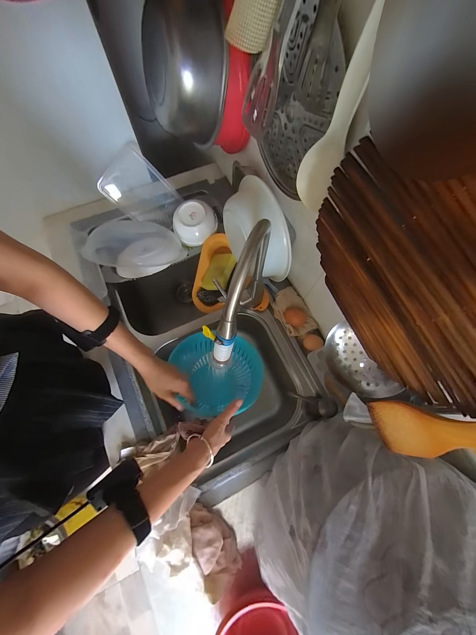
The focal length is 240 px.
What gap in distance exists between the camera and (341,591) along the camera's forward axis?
26.2cm

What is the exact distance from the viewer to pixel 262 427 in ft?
2.357

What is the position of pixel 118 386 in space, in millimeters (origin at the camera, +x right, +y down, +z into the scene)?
(-305, 177, 611)

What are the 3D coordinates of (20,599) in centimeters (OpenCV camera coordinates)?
(-20.2, 26.1, 22.2)

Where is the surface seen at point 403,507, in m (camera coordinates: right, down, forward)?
(0.199, 0.229, 0.288)

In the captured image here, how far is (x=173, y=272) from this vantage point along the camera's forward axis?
39.64 inches

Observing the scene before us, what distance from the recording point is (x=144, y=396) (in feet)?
1.910

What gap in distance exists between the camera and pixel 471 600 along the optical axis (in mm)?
239

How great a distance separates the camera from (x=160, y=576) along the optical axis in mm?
480

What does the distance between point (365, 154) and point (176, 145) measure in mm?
1351

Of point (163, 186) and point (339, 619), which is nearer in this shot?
point (339, 619)

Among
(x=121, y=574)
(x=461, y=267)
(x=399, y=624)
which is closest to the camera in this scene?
(x=461, y=267)

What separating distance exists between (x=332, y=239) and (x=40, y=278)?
375 mm

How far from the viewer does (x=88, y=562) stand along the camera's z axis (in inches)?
10.23

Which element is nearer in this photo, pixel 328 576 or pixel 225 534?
pixel 328 576

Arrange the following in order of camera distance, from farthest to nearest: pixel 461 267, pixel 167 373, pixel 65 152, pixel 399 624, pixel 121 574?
pixel 121 574
pixel 65 152
pixel 167 373
pixel 399 624
pixel 461 267

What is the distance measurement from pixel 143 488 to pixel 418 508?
0.363 m

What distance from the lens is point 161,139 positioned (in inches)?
49.66

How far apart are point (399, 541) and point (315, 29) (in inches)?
20.45

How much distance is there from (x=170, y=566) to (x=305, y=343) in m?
0.547

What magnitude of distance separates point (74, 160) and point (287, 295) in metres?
0.785

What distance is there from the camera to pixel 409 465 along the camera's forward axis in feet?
1.033

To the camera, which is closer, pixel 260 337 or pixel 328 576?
pixel 328 576
